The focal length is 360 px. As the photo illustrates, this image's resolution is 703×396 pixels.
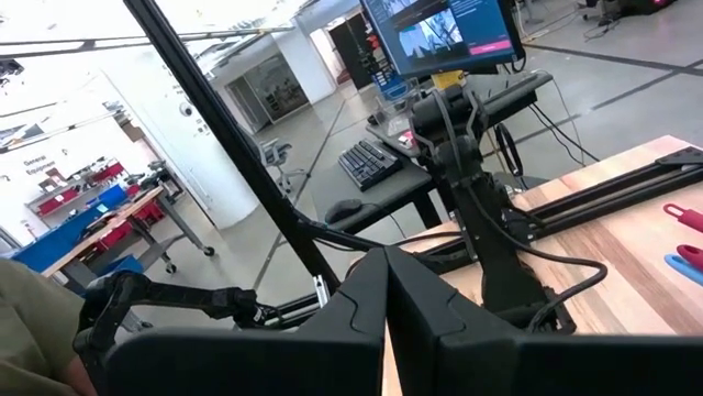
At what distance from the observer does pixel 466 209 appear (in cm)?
40.0

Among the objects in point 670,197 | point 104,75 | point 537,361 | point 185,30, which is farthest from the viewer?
point 185,30

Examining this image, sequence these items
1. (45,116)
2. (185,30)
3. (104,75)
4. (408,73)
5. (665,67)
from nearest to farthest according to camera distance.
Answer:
1. (408,73)
2. (665,67)
3. (104,75)
4. (185,30)
5. (45,116)

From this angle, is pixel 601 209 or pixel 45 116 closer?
pixel 601 209

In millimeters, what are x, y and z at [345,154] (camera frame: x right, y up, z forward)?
(-26, 186, 1484)

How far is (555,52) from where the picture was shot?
4.266 meters

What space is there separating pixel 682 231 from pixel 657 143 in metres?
0.277

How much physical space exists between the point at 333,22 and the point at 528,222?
567.3 cm

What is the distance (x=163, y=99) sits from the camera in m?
3.965

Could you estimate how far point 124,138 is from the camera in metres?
5.153

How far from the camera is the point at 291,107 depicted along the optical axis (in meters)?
5.918

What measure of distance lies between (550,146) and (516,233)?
228.6 cm

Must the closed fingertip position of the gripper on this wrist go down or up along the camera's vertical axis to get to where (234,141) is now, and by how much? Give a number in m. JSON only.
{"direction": "up", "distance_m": 0.123}

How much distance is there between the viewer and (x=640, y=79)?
9.065 feet

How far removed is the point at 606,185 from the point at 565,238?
14.6 centimetres

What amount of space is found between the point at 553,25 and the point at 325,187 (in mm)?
5393

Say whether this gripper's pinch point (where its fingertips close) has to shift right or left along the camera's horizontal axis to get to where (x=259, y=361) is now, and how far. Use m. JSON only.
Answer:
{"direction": "left", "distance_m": 0.020}

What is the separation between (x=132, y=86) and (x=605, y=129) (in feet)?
14.512

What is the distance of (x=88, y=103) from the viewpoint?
4.890 m

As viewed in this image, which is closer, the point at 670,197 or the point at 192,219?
the point at 670,197

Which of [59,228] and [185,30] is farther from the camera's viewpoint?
[185,30]

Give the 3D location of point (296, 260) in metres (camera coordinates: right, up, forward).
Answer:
(-0.470, -0.513, 3.009)

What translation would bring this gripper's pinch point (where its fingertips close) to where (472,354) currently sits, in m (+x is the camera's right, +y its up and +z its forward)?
(0.005, -0.002, -0.062)

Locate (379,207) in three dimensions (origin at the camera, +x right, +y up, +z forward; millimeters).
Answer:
(78, -22, 1002)

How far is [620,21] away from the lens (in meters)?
4.014

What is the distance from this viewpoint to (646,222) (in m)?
0.598

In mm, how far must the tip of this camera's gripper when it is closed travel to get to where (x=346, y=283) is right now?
33
